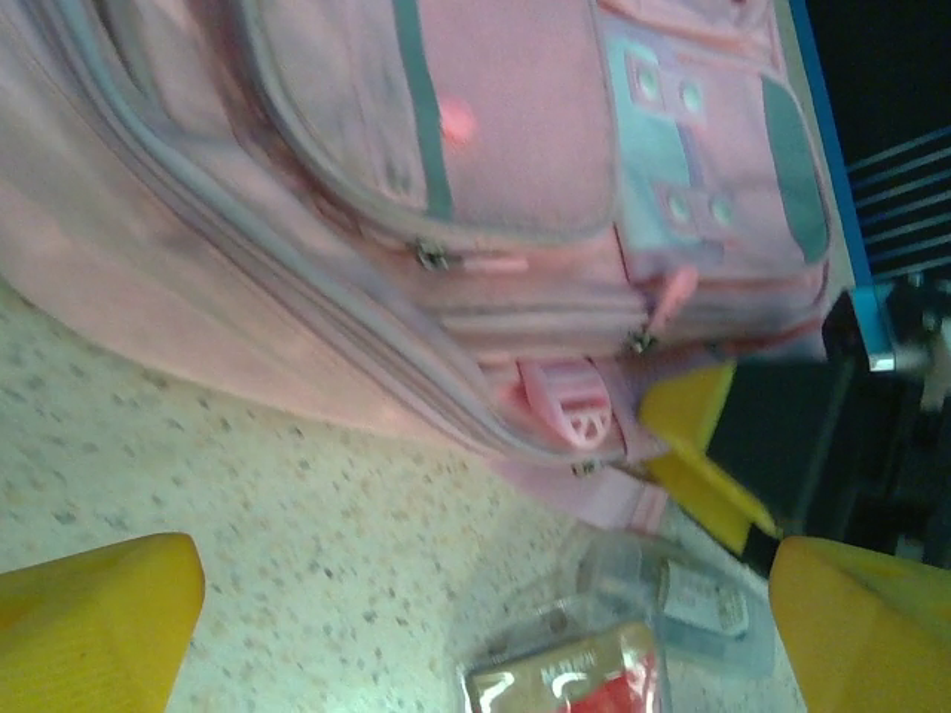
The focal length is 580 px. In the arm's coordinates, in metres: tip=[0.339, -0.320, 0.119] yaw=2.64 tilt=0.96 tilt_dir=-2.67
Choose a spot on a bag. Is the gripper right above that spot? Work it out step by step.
Bag: at (445, 223)
Spot straight below the gripper: (265, 542)
Error right in the picture ≈ 0.024 m
Error up in the picture ≈ 0.091 m
Picture right, in the arm's axes = (cos(yaw), sin(yaw)) = (cos(2.64), sin(2.64)) = (-0.877, 0.481)
Picture up, in the arm's axes = (-sin(yaw), cos(yaw)) = (-0.481, -0.877)
Move = error right × picture right + error up × picture up = 0.024 × (-0.877, 0.481) + 0.091 × (-0.481, -0.877) = (-0.065, -0.068) m
New position = tip + move = (0.339, -0.320) + (-0.065, -0.068) = (0.274, -0.388) m
Length of the move = √((-0.065)² + (-0.068)²) = 0.094 m
Lined up (within 0.02 m)? 0.094 ≥ 0.02, so no
